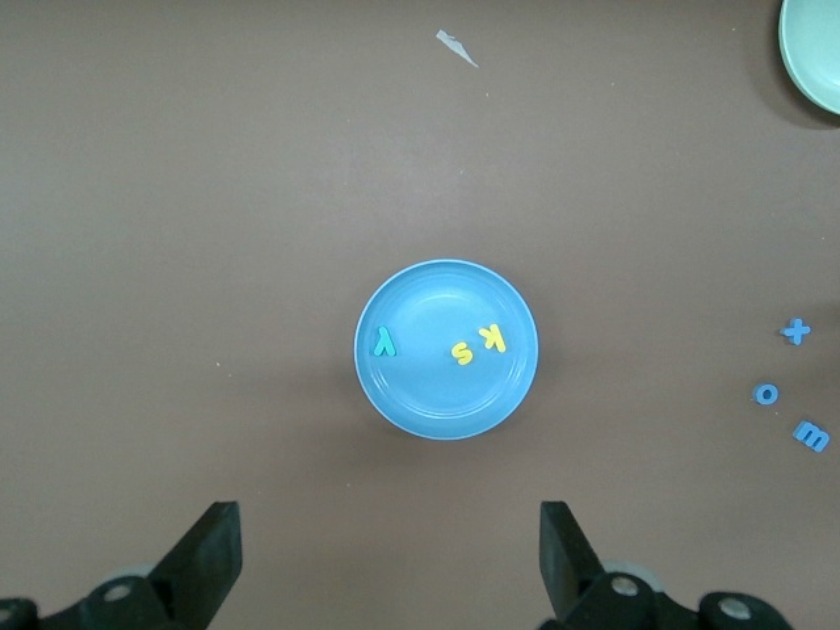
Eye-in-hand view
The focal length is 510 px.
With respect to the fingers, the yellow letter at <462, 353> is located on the right.
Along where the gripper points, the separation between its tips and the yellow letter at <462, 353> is 40.0 centimeters.
